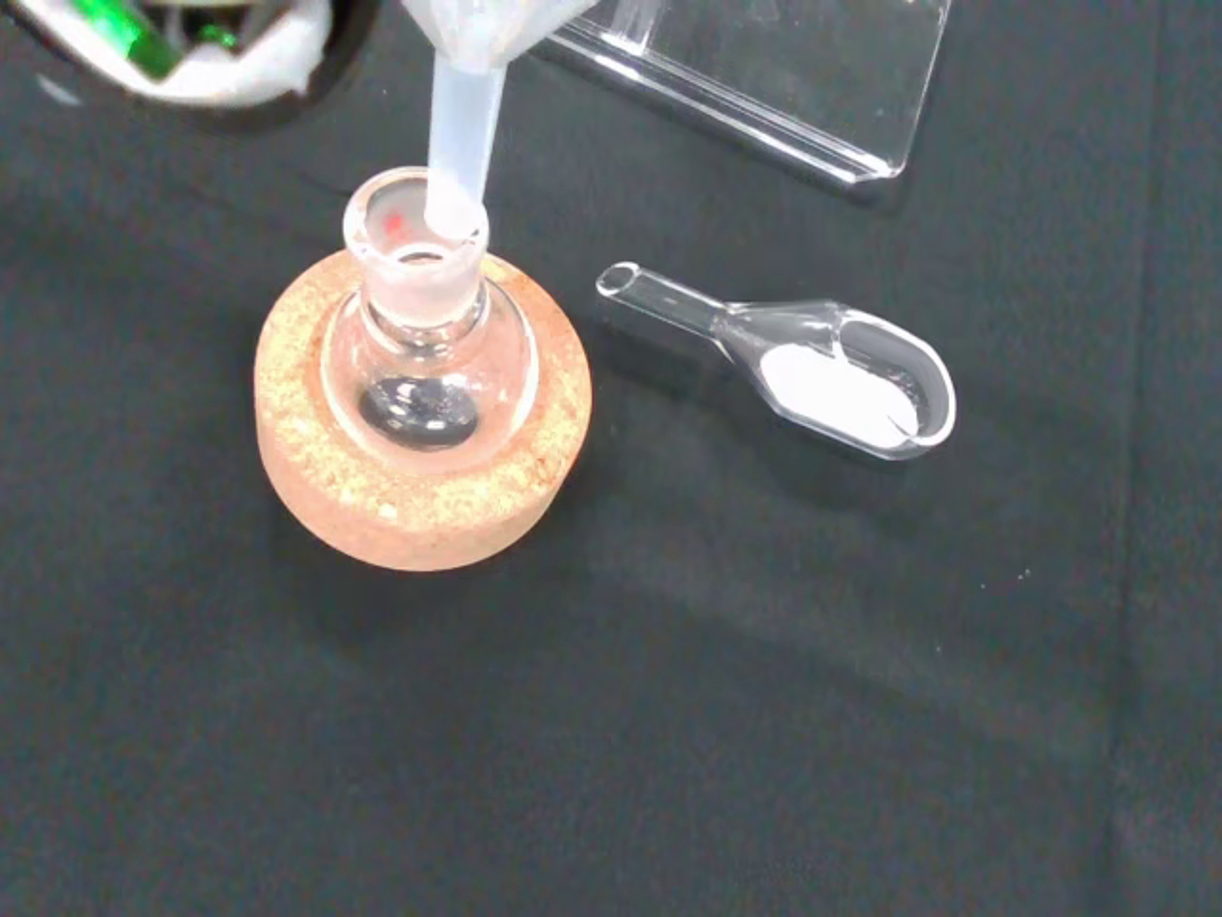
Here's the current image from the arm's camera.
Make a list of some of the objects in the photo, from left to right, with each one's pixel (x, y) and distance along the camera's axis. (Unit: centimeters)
glass round-bottom flask: [430, 365], 25.5 cm
white powder: [835, 394], 32.7 cm
clear plastic tray: [835, 90], 38.8 cm
glass weighing funnel: [852, 377], 32.6 cm

